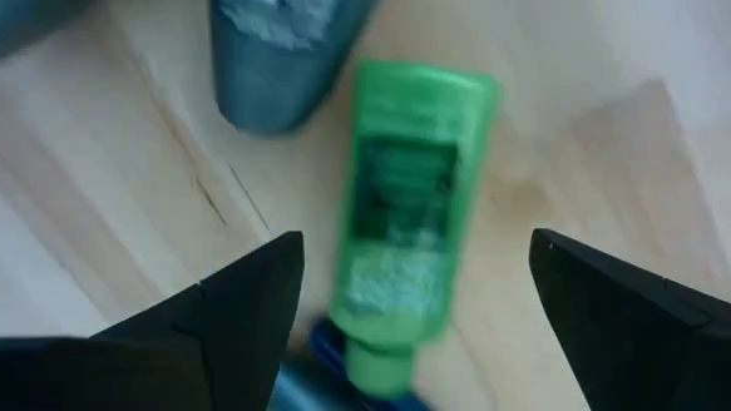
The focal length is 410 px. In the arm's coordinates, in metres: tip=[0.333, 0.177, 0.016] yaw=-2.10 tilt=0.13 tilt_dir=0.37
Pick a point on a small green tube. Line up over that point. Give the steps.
Small green tube: pixel (409, 217)
Going straight down, the gripper lands at: (427, 253)
Offset right in the picture ≈ -0.005 m
Offset up in the picture ≈ 0.011 m
Picture right, in the arm's axes = (cos(yaw), sin(yaw)) = (cos(-2.10), sin(-2.10)) = (-0.505, -0.863)
Picture up, in the arm's axes = (-sin(yaw), cos(yaw)) = (0.863, -0.505)
Move = offset right × picture right + offset up × picture up = -0.005 × (-0.505, -0.863) + 0.011 × (0.863, -0.505) = (0.012, -0.001) m
New position = tip + move = (0.333, 0.177) + (0.012, -0.001) = (0.345, 0.176) m
Distance to move = √(0.012² + (-0.001)²) = 0.012 m
Lined up to begin with (within 0.02 m)? 0.012 < 0.02, so yes
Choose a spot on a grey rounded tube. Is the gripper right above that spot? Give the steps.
Grey rounded tube: pixel (280, 35)
Going straight down, the gripper lands at: (427, 253)
Offset right in the picture ≈ -0.035 m
Offset up in the picture ≈ 0.055 m
Picture right, in the arm's axes = (cos(yaw), sin(yaw)) = (cos(-2.10), sin(-2.10)) = (-0.505, -0.863)
Picture up, in the arm's axes = (-sin(yaw), cos(yaw)) = (0.863, -0.505)
Move = offset right × picture right + offset up × picture up = -0.035 × (-0.505, -0.863) + 0.055 × (0.863, -0.505) = (0.065, 0.002) m
New position = tip + move = (0.333, 0.177) + (0.065, 0.002) = (0.398, 0.179) m
Distance to move = √(0.065² + 0.002²) = 0.065 m
Lined up (within 0.02 m)? 0.065 ≥ 0.02, so no
